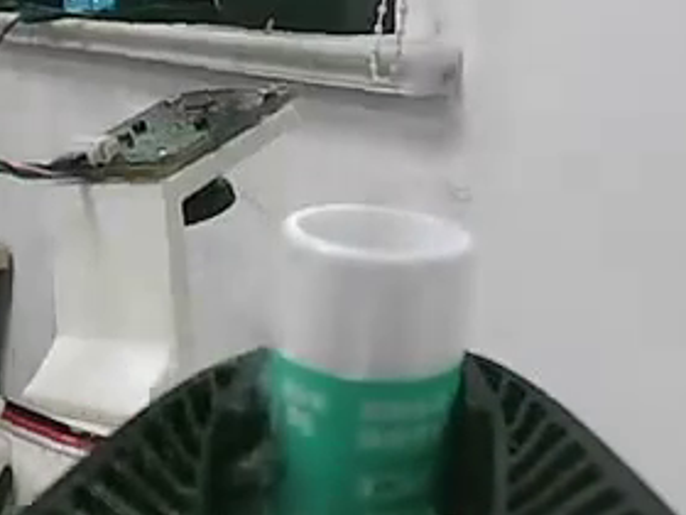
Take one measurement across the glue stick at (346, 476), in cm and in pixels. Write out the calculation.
Physical span ≈ 1.7 cm
Edges: (277, 469), (438, 486)
Span in pixels = √((438 - 277)² + (486 - 469)²) = 162 px
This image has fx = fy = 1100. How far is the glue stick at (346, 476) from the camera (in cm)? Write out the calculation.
Distance = focal length × physical span / span in pixels = 1100 × 1.7 / 162 = 11.5 cm
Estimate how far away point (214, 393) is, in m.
0.115
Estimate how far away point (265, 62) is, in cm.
80.6
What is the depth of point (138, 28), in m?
0.939
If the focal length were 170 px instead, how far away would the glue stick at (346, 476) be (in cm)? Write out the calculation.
Distance = focal length × physical span / span in pixels = 170 × 1.7 / 162 = 1.8 cm
